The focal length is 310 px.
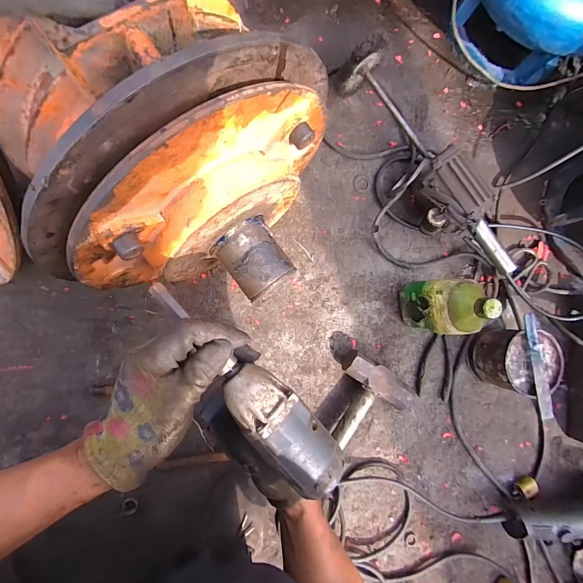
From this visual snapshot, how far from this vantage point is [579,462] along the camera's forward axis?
0.63 meters

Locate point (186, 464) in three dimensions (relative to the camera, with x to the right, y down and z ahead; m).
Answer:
(-0.181, 0.299, 0.533)

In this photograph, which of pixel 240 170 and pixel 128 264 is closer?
pixel 240 170

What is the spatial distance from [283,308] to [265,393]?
338 millimetres

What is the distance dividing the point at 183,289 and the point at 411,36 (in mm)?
751

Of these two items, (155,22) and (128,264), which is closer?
(155,22)

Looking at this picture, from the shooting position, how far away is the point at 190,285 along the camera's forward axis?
58.5cm

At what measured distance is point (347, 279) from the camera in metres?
0.63

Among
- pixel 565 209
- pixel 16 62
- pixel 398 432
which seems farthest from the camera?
pixel 565 209

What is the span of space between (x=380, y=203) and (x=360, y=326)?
257 mm

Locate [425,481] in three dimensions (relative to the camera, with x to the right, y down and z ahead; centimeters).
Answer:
(26.2, 37.0, 60.0)

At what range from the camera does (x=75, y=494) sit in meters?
0.23

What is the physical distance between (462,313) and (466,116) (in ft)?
1.65

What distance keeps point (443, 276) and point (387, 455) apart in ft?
1.25

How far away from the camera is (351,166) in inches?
25.43

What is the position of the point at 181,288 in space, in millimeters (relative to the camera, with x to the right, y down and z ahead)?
(-207, -7, 581)

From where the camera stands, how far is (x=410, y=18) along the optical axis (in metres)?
0.70

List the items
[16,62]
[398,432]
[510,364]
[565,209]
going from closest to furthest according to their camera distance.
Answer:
[16,62] → [510,364] → [398,432] → [565,209]

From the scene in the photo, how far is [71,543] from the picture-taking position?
48.2cm

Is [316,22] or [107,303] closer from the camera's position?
[107,303]

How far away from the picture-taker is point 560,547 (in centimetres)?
59.4

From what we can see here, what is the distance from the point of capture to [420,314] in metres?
0.57

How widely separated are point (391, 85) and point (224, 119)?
23.30 inches
